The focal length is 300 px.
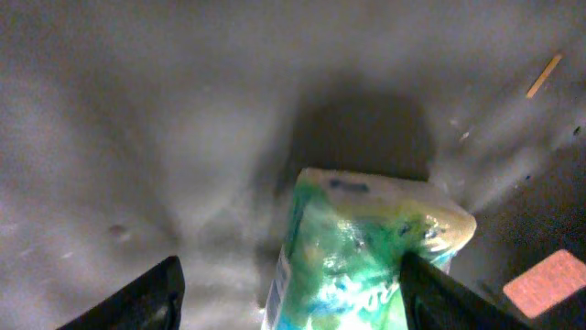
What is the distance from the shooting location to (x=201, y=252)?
10.4cm

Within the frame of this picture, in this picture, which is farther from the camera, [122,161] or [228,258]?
[228,258]

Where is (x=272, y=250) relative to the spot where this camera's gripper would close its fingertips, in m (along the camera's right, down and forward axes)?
(-0.007, -0.003, 0.014)

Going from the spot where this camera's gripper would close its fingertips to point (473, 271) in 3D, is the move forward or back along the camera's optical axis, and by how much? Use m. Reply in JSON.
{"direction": "forward", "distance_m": 0.025}

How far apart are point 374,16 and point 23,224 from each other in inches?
4.59

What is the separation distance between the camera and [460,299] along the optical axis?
2.66 inches

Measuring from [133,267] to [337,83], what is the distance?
0.298ft

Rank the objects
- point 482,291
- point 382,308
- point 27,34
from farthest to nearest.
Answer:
point 482,291 > point 382,308 > point 27,34

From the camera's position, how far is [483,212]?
11.8 centimetres

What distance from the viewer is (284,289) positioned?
0.093 m

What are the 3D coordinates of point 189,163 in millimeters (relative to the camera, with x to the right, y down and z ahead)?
(-31, -1, 88)

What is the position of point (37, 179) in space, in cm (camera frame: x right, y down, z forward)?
(-7.2, 0.4, 8.3)

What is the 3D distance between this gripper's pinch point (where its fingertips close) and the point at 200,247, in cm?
3.2

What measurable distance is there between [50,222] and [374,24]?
110 mm

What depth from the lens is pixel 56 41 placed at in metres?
0.069

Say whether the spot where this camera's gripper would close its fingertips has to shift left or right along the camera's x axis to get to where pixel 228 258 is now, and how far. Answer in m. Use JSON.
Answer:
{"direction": "left", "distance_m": 0.023}

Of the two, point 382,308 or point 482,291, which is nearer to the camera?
point 382,308

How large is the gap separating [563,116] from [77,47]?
0.149 m

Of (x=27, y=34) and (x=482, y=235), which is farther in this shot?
(x=482, y=235)

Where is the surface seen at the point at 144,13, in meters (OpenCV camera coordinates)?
(-0.035, -0.036, 0.069)

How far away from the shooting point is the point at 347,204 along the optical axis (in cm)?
8.0

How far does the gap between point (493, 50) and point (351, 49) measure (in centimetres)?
4.3

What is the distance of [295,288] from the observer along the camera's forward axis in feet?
0.288

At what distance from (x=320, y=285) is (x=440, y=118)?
0.063 m

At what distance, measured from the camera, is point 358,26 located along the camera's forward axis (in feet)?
0.255

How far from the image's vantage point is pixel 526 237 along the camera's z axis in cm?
12.3

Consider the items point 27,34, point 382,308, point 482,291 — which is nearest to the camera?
point 27,34
